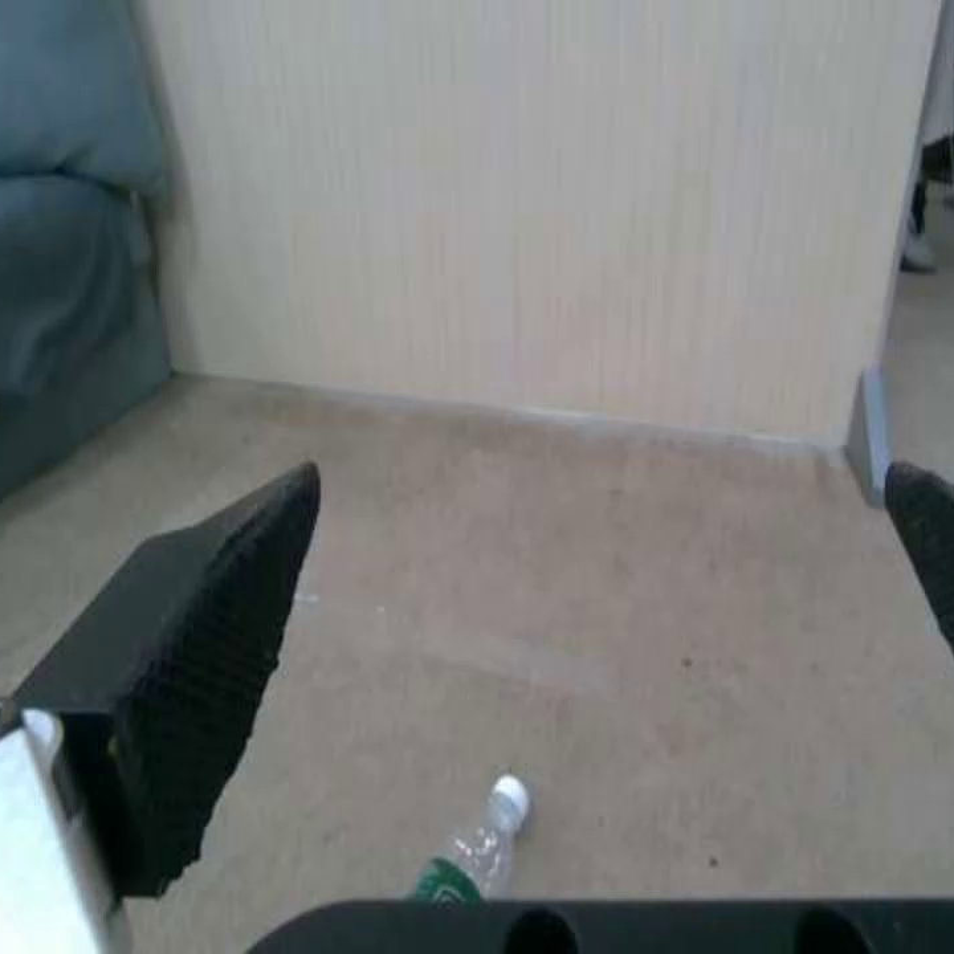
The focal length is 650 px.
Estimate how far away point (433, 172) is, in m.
0.996
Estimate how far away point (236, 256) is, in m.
1.125
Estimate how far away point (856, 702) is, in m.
0.652
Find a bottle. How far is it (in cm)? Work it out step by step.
Pixel: (475, 865)
Opposite edges: (456, 831), (509, 875)
Apparent span = √((509 - 456)² + (875 - 831)²) = 69 px
True span ≈ 5.9 cm
Depth = focal length × true span / apparent span = 650 × 5.9 / 69 = 55.6 cm
